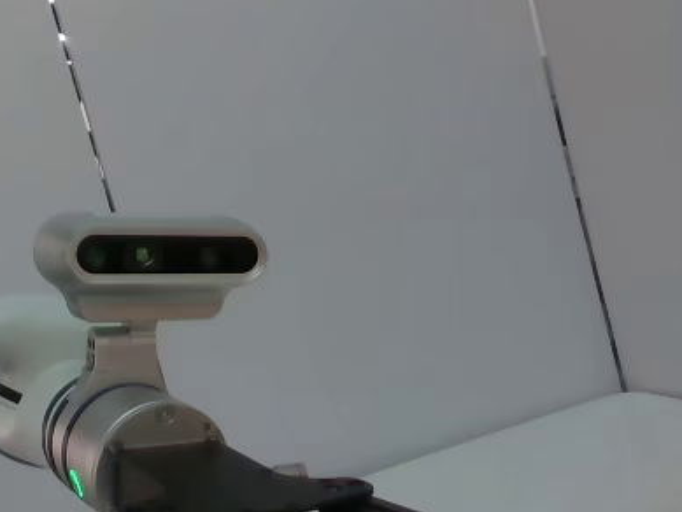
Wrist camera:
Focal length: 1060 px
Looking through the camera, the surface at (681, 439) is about 802 millimeters away.
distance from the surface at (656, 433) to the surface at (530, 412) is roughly 145 millimeters
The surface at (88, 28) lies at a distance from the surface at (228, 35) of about 113 millimeters.
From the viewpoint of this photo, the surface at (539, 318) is 954 millimeters away.
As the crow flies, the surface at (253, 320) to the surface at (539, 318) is 260 millimeters.
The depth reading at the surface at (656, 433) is 826 millimeters.
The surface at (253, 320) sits 878 millimeters from the camera.
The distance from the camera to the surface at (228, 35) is 873 millimeters.
